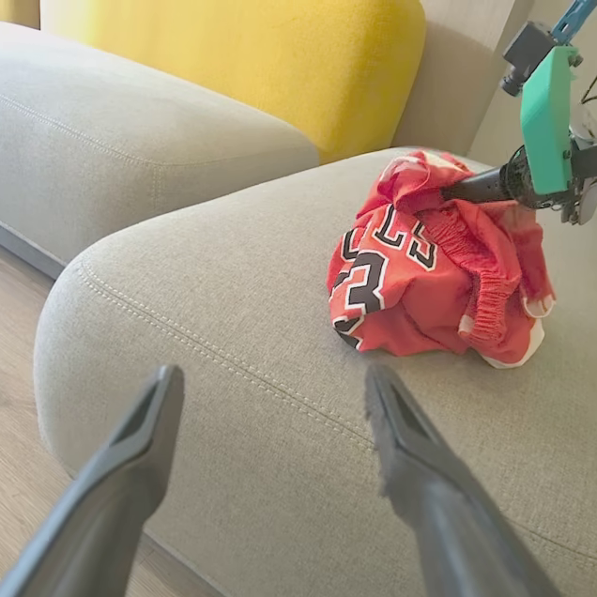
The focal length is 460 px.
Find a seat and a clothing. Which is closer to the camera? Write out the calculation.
Seat: pixel (215, 244), depth ≈ 43.5 cm
Clothing: pixel (429, 272), depth ≈ 32.1 cm
Comparison: 32.1 < 43.5
Closer to the camera: clothing
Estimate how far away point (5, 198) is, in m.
0.80
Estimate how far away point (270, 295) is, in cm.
38.4
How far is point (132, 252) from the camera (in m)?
0.42
